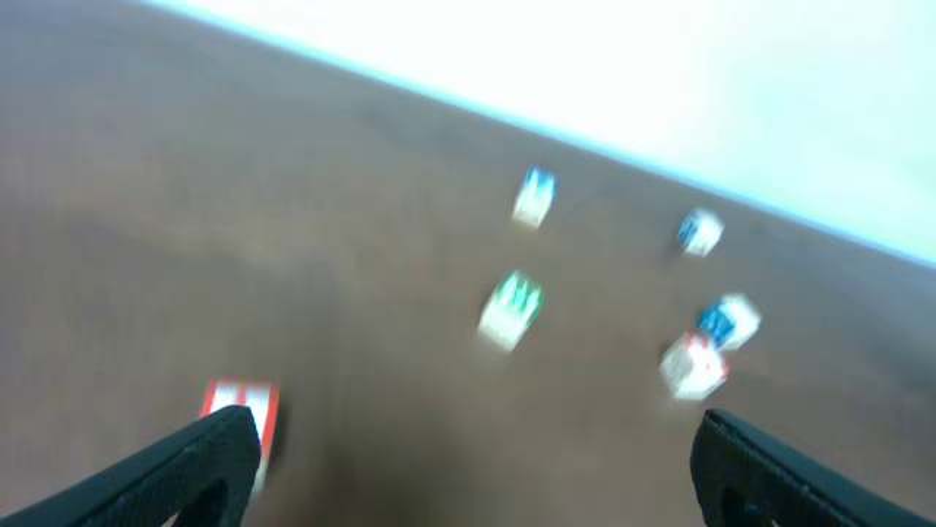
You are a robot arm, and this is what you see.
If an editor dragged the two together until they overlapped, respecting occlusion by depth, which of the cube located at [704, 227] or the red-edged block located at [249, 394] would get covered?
The cube
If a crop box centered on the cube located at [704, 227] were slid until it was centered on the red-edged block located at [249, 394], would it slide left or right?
Left
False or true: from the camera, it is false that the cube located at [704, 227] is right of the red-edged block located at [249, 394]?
False
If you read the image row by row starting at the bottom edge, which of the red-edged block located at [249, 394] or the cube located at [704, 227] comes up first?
The red-edged block
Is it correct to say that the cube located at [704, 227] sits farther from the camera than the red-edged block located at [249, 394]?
Yes
